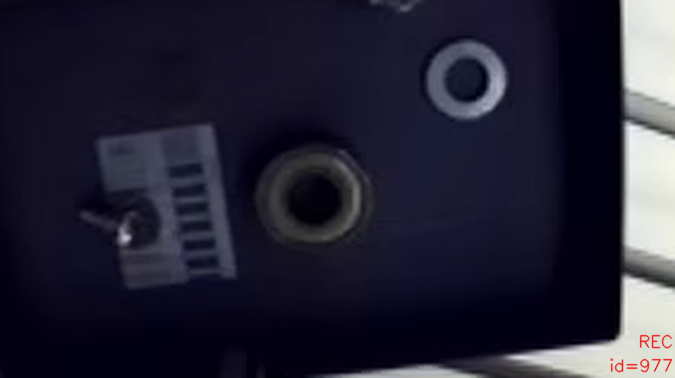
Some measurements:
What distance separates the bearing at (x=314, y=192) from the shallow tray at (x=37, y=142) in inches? 3.4
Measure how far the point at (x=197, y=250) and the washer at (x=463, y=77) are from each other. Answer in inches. 3.8
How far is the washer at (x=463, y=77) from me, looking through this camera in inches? 10.5
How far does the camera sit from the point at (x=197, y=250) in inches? 11.1
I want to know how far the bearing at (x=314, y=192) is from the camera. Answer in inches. 10.8
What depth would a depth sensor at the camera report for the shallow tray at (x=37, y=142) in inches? 10.6
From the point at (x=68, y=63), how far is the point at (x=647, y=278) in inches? 7.9
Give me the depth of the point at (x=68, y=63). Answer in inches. 10.3
